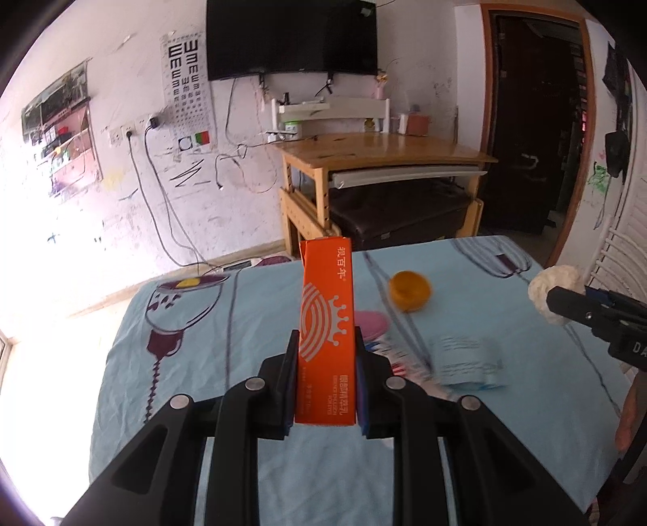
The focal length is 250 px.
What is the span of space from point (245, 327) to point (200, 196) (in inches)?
49.53

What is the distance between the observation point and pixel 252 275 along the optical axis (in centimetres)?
27.5

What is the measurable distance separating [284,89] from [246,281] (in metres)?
1.28

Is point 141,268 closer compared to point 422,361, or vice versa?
point 422,361

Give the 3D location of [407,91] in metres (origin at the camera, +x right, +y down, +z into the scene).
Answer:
(0.558, -1.246, 1.269)

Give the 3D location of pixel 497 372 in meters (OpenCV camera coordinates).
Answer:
(0.152, 0.085, 0.168)

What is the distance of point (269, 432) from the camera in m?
0.07

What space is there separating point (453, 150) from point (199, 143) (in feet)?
4.49

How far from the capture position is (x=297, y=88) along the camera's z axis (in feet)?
3.49

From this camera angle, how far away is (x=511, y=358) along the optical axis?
0.17m

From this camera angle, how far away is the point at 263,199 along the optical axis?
4.499 ft

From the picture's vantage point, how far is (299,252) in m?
1.55

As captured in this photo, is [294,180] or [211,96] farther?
[294,180]

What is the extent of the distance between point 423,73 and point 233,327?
1.96m

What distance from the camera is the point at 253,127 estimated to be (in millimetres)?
1104

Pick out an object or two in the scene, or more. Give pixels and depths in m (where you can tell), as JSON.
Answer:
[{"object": "tall orange carton", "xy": [326, 325], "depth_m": 0.104}, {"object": "wooden desk", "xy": [384, 150], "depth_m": 0.927}, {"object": "blue tablecloth", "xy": [242, 325], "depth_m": 0.222}, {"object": "ball", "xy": [543, 286]}, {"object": "wall TV", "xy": [290, 35]}, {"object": "dark doorway", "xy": [533, 120]}]

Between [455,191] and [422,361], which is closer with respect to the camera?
[422,361]

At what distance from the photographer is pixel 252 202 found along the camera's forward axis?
53.34 inches
